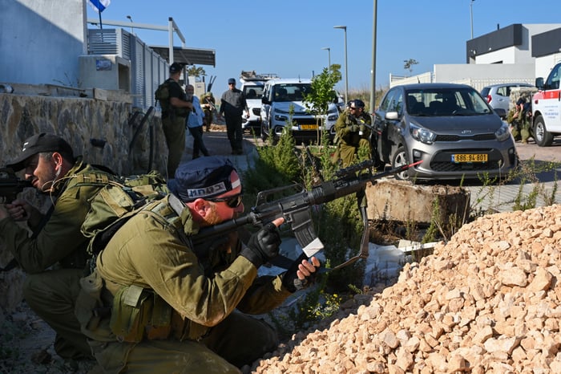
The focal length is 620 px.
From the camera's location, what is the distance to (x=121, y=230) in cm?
307

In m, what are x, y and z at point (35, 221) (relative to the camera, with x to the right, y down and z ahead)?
(-1.54, 0.22, 3.87)

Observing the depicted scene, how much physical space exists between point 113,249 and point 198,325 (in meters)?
0.62

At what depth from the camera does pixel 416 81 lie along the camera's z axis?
4228cm

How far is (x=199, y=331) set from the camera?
10.9 ft

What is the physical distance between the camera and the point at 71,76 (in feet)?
32.6

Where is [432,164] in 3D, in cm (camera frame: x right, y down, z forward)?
(234, -34, 949)

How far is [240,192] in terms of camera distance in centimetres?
324

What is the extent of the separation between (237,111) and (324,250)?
10515 millimetres

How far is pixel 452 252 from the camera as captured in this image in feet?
12.8

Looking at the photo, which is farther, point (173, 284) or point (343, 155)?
point (343, 155)

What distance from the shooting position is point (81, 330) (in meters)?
3.30

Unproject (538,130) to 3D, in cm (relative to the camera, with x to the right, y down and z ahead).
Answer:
(710, -156, 1695)

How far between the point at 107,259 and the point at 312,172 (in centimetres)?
437

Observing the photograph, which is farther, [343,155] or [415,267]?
[343,155]

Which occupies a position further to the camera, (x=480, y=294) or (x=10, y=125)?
(x=10, y=125)

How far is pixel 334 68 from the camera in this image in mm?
10180

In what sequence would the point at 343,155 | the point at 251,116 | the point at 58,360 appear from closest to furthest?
the point at 58,360, the point at 343,155, the point at 251,116

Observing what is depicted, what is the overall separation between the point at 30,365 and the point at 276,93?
1435cm

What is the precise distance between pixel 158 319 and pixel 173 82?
6647 millimetres

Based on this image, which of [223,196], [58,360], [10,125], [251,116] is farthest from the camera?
[251,116]

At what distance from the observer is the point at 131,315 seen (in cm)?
304

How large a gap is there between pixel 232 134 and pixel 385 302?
1206cm
